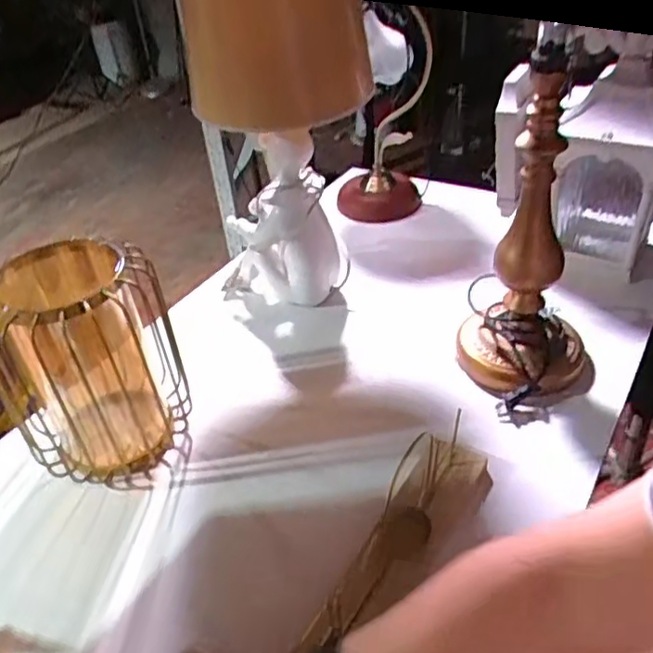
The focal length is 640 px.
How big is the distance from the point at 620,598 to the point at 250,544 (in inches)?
18.34

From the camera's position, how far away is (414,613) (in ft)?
1.26

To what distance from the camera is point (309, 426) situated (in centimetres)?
90.5

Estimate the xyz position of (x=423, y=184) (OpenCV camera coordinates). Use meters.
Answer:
(0.322, -0.473, 2.121)

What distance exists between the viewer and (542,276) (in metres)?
0.91

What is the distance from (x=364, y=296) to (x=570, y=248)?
46.0 centimetres

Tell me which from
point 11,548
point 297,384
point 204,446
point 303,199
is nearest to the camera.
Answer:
point 11,548

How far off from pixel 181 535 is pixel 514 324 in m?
0.56

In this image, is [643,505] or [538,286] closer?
[643,505]

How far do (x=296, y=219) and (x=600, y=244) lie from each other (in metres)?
0.68

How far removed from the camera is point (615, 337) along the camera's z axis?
1.06 metres

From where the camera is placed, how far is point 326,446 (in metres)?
0.88

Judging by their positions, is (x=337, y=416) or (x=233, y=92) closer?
(x=233, y=92)

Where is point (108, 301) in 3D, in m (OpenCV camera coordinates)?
(-0.238, -0.027, 0.694)

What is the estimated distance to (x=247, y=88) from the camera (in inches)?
30.12

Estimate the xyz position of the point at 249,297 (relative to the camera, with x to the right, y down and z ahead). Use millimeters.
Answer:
(-148, -56, 1234)

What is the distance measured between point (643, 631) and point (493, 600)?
0.08 metres

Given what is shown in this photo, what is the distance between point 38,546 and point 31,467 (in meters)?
0.10

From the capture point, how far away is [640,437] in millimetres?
1536

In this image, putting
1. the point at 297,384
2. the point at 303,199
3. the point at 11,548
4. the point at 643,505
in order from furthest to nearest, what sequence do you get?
the point at 303,199
the point at 297,384
the point at 11,548
the point at 643,505

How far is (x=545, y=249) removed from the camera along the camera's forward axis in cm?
94.3

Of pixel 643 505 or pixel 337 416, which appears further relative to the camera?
pixel 337 416

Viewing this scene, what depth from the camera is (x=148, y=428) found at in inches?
34.13
